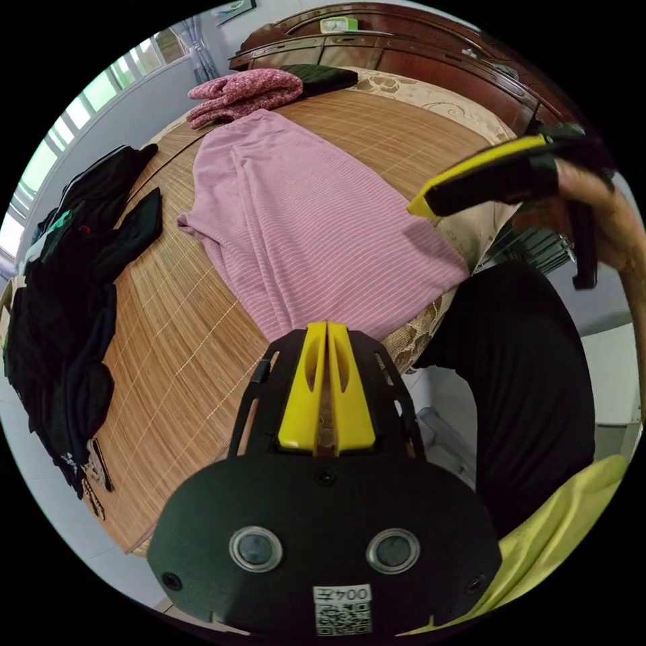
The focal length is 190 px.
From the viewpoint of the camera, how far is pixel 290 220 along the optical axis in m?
0.252

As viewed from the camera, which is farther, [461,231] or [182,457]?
[461,231]

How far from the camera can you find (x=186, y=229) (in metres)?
0.270

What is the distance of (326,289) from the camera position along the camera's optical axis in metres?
0.226

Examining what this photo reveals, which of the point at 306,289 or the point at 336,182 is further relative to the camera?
the point at 336,182

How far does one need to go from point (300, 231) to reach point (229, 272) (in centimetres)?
11.9

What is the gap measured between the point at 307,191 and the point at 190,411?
15.89 inches

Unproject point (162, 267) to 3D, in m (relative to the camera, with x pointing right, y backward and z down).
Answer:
(-0.346, -0.305, -0.130)

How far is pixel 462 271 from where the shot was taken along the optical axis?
0.235 meters

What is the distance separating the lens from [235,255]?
24.8 centimetres

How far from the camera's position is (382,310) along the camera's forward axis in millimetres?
229

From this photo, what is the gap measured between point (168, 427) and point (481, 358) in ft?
1.756

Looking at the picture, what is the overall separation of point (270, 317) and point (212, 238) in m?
0.187

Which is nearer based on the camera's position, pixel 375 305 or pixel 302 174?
pixel 375 305

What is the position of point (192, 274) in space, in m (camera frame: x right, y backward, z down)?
(-0.240, -0.288, -0.099)

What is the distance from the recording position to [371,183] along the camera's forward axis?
0.862 ft

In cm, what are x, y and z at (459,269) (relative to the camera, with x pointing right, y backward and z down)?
(20.4, -23.5, -8.9)

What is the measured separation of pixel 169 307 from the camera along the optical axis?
281mm

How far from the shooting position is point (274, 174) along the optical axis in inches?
11.13

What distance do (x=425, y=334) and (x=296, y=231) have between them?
0.257 m

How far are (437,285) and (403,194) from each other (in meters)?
0.192
